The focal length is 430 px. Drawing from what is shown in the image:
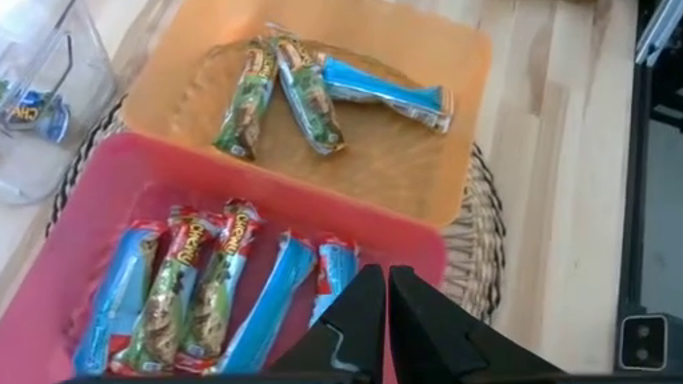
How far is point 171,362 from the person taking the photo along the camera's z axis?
0.958 feet

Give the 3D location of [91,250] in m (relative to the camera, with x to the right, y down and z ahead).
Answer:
(-0.183, 0.043, 0.316)

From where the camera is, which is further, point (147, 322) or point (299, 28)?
point (299, 28)

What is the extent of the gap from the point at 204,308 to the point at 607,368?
0.331 metres

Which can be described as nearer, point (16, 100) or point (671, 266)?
point (16, 100)

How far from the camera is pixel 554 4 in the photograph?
49.4cm

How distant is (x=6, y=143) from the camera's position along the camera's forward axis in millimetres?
365

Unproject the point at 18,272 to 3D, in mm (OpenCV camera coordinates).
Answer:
(-249, 62, 330)

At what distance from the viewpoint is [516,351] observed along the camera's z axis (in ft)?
0.205

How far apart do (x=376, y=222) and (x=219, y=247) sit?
120mm

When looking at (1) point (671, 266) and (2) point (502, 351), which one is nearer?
(2) point (502, 351)

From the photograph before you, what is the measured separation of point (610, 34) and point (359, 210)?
0.392m

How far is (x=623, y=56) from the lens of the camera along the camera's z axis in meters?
0.478

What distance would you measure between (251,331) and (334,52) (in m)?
0.273

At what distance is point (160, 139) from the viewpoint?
0.303 metres

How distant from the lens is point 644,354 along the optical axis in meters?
0.326

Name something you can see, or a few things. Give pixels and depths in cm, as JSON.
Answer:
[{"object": "granola bars", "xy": [203, 296], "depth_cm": 31.2}]

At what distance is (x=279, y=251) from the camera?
0.335 meters
